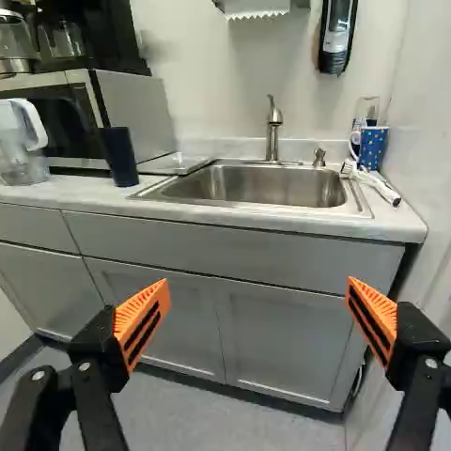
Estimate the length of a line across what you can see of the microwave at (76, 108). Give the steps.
Real span: about 30.0 cm
Edges: (73, 70), (83, 167)
Apparent span = sqrt((83 - 73)^2 + (167 - 70)^2) = 98 px
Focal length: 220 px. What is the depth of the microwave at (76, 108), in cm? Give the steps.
Depth = focal length * real span / apparent span = 220 * 30.0 / 98 = 67.3 cm
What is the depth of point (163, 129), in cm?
98.0
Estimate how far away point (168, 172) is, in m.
0.806
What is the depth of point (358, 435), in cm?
69.8
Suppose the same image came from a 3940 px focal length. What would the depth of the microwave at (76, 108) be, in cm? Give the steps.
Depth = focal length * real span / apparent span = 3940 * 30.0 / 98 = 1206.1 cm
